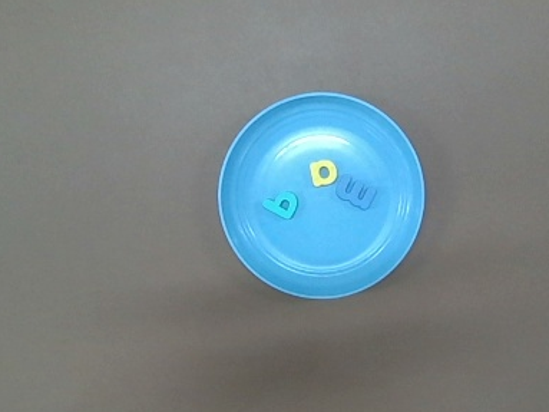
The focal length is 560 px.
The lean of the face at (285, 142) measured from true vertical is 81°.
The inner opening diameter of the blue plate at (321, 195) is 18.6 centimeters.
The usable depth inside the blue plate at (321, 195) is 1.8 centimeters.
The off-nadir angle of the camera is 6°.
